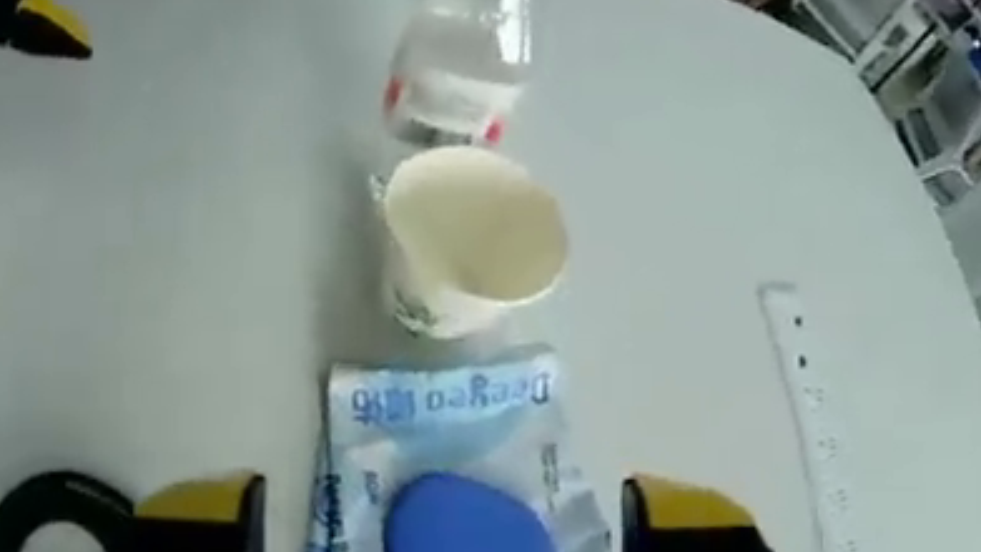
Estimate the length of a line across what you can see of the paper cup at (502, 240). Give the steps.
Real span ~ 7.0 cm
Edges: (388, 244), (566, 238)
Span in pixels = sqrt((566 - 388)**2 + (244 - 238)**2) = 178 px
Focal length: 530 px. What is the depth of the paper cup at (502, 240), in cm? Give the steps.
Distance from the camera = focal length * real span / span in pixels = 530 * 7.0 / 178 = 20.8 cm
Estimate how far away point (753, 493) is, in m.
0.257
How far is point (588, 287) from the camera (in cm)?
29.6
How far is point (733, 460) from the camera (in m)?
0.265
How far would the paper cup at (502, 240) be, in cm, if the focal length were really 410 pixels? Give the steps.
Distance from the camera = focal length * real span / span in pixels = 410 * 7.0 / 178 = 16.1 cm
